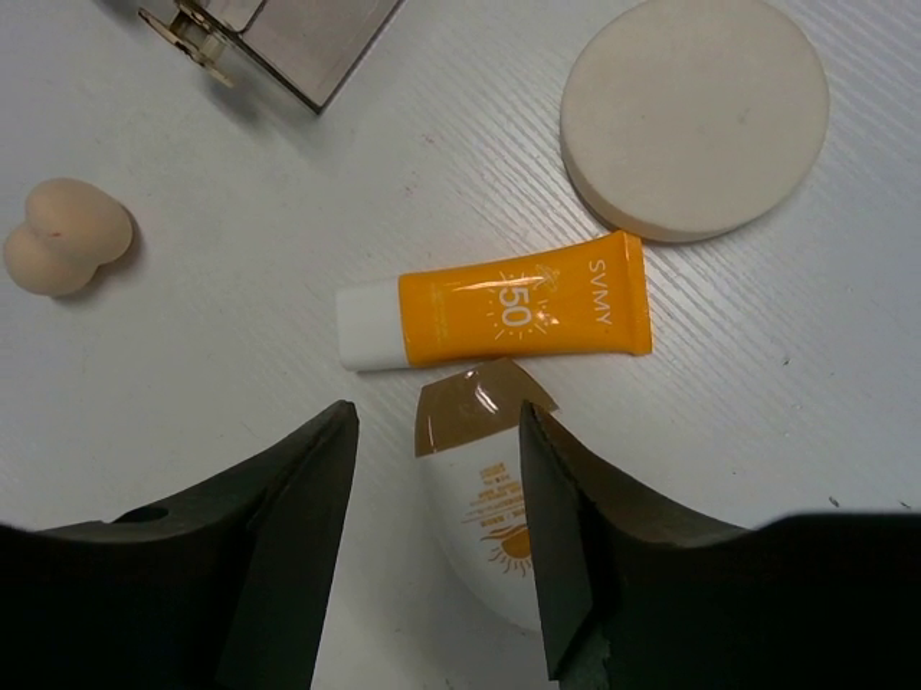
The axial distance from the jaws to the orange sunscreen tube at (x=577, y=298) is 61 millimeters.
